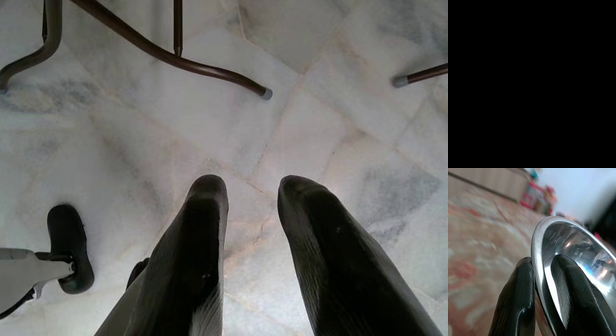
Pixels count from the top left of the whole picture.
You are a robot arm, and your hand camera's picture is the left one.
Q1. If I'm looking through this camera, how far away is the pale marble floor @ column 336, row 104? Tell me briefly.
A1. Estimated at 70.1 cm.

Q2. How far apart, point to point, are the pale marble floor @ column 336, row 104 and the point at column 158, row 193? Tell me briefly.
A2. I'd say 48.5 cm.

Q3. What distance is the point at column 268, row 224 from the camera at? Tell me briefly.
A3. Roughly 66.4 cm.

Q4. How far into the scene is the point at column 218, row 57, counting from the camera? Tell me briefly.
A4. Somewhere near 70.5 cm.

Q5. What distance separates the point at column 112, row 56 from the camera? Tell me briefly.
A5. Around 69.4 cm.

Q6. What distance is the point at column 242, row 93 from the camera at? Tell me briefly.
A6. The camera is 69.6 cm from the point at column 242, row 93.

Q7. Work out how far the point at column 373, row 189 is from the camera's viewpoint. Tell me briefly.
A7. It's about 68.3 cm away.

